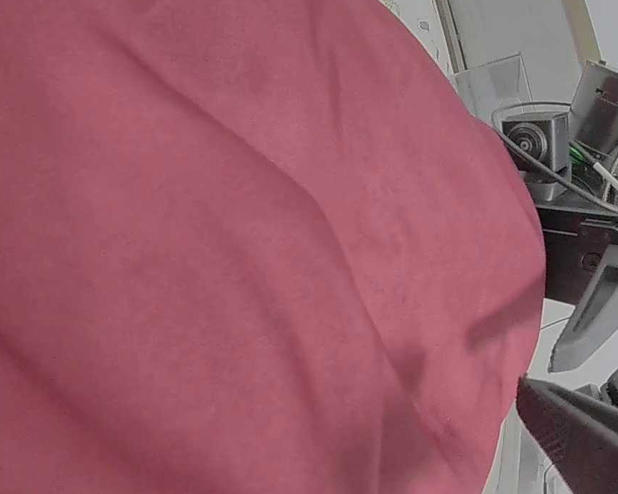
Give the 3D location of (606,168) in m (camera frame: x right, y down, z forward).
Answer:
(0.174, -0.042, 0.176)

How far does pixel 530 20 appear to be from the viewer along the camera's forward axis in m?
0.759

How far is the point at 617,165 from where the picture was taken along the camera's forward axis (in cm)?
18.0

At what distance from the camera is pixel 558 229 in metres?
0.155

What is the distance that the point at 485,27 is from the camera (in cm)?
81.9

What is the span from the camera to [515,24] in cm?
77.9

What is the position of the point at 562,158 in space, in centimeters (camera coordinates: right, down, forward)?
(13.3, -4.4, 16.6)

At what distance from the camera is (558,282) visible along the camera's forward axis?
0.162 metres

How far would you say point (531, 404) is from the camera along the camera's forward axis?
0.275 ft

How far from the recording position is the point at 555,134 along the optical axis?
156mm

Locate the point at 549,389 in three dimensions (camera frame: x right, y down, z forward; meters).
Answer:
(0.060, 0.038, 0.081)

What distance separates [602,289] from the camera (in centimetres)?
11.2
